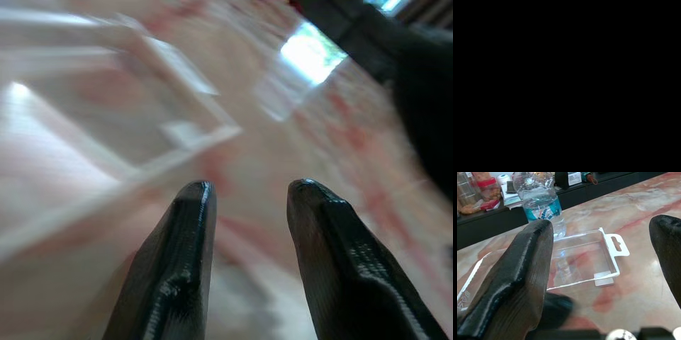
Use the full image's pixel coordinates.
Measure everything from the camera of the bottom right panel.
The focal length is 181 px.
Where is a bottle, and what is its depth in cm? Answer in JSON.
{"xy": [540, 193], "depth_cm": 23.4}
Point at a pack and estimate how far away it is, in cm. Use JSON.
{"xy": [573, 263], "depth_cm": 22.9}
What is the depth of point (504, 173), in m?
1.19
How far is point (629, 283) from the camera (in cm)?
18.6
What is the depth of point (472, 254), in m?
0.29
